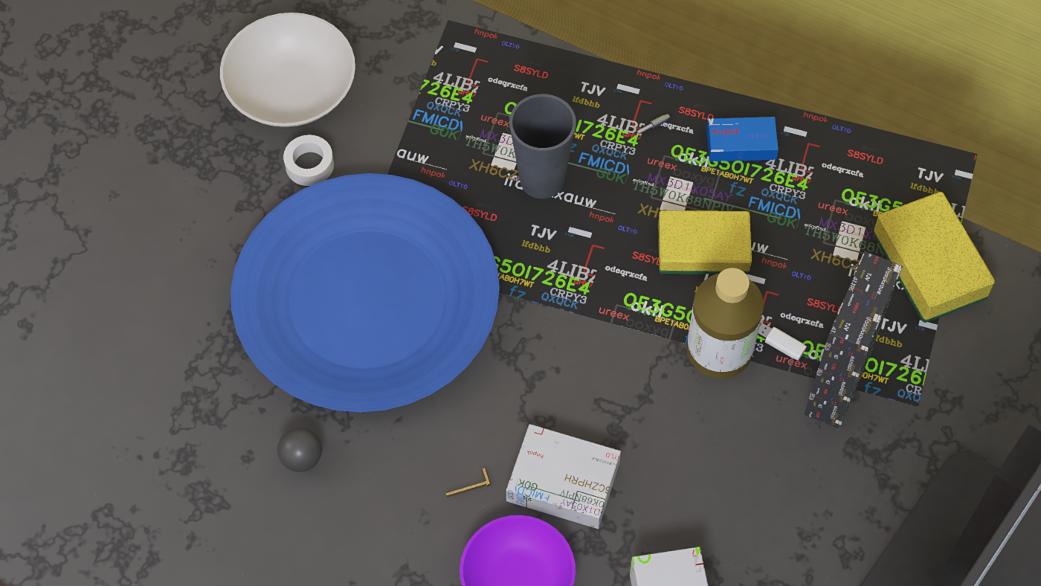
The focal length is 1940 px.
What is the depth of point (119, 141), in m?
2.05
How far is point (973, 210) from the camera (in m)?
2.63
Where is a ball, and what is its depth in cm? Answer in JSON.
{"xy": [299, 449], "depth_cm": 184.1}
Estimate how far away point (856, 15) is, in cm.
240.7
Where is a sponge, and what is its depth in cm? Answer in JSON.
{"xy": [703, 242], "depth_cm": 195.5}
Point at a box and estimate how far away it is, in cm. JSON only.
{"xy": [742, 139], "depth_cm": 201.8}
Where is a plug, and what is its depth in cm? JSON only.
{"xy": [781, 341], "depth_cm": 192.4}
